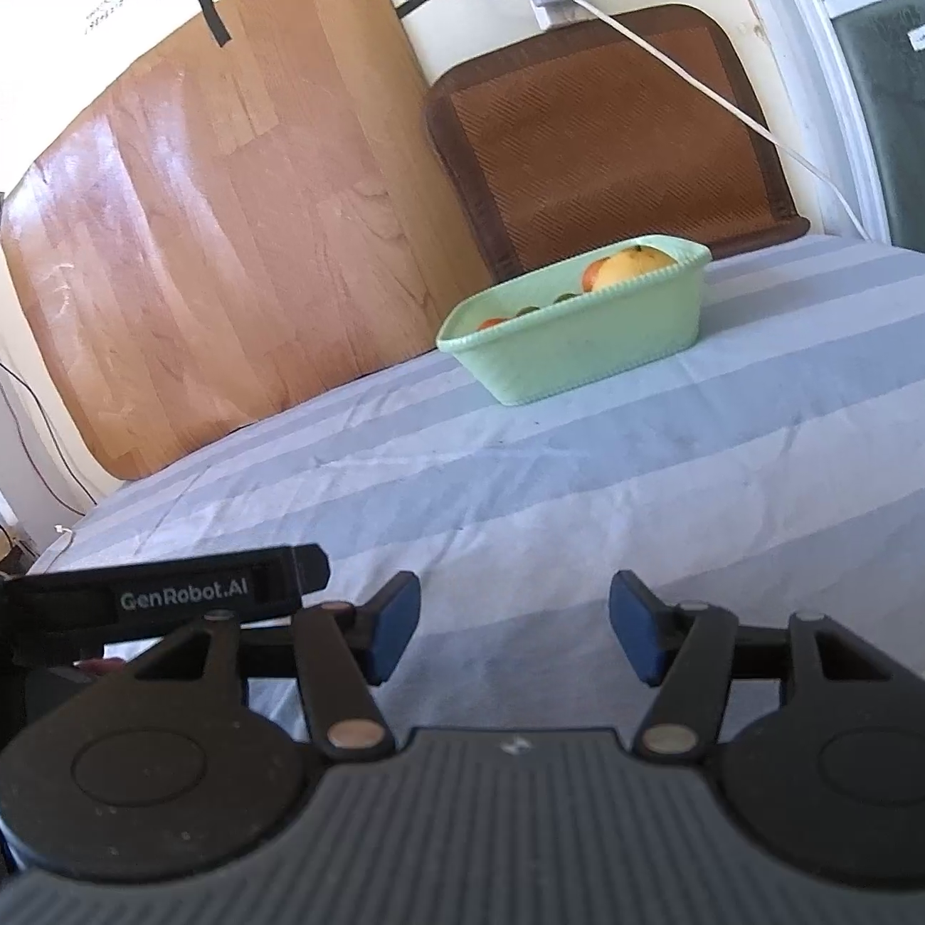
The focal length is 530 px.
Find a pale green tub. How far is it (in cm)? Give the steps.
Pixel: (597, 335)
Edges: (461, 362), (702, 278)
Span in the image = √((702 − 461)² + (362 − 278)²) = 255 px
Real span ≈ 14.3 cm
Distance from the camera = focal length × real span ÷ span in the image = 530 × 14.3 ÷ 255 = 29.7 cm
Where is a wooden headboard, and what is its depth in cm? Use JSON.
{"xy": [245, 233], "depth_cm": 54.1}
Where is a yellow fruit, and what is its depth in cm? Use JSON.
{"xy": [632, 261], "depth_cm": 28.5}
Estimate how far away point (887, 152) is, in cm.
37.6
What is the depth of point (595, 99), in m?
0.47
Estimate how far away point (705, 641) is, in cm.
7.9
